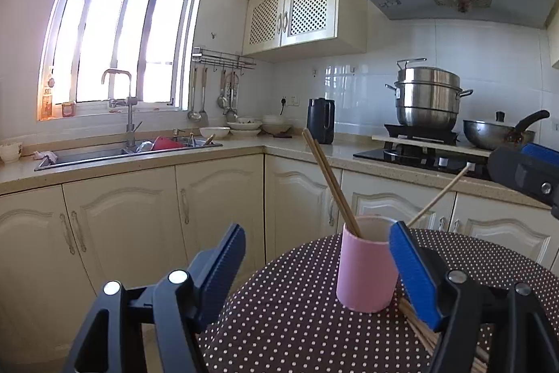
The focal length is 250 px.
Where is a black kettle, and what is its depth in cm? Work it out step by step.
Location: (320, 120)
Endpoints: (306, 120), (334, 121)
Size in pixels = sqrt((334 - 306)^2 + (121 - 120)^2) = 28 px
Actual size: about 14.1 cm
Depth = focal length * actual size / size in pixels = 250 * 14.1 / 28 = 125.9 cm
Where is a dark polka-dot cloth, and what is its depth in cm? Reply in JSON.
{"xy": [294, 336], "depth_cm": 23.1}
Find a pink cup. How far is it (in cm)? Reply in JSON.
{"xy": [366, 271], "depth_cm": 26.5}
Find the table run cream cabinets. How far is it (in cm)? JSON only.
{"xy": [217, 208], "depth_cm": 94.0}
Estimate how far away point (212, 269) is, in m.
0.080
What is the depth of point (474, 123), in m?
0.764
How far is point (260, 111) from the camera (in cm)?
174.9
